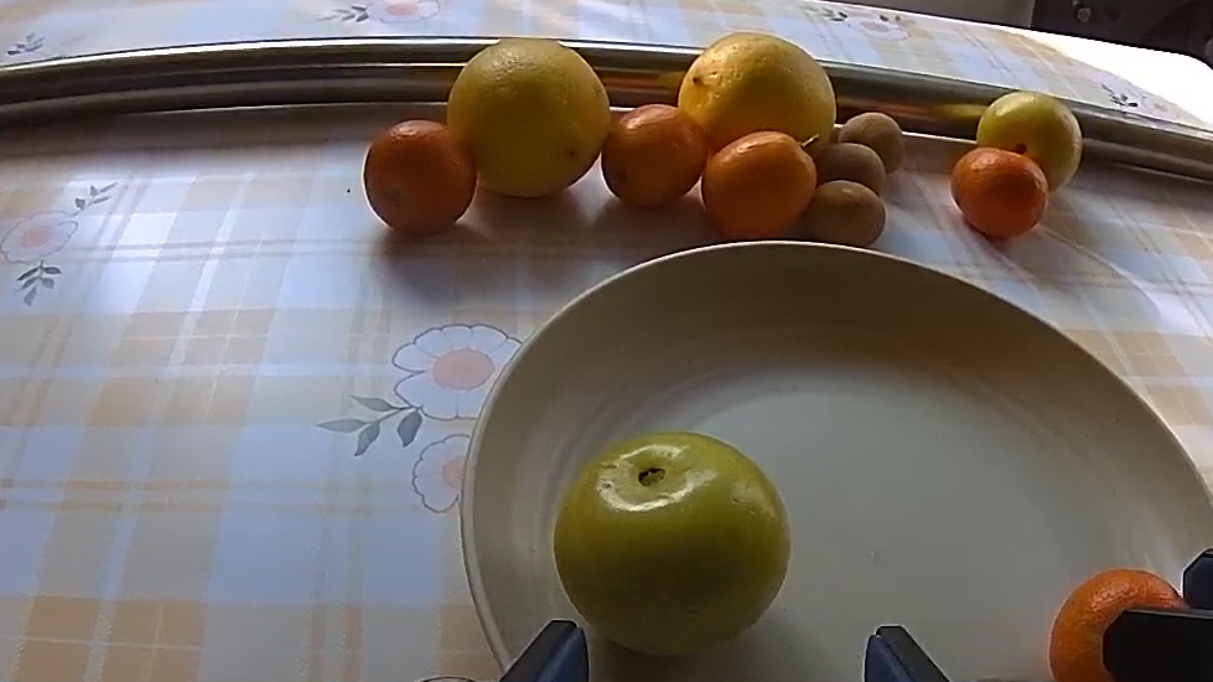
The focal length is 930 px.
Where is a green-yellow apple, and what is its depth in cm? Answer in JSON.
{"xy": [672, 543], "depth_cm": 17.2}
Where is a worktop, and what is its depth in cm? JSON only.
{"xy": [58, 382], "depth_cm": 22.3}
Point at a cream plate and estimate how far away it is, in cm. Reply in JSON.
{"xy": [988, 382], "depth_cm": 28.0}
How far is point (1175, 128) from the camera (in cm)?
42.8
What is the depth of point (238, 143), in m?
0.318
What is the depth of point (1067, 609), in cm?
20.7
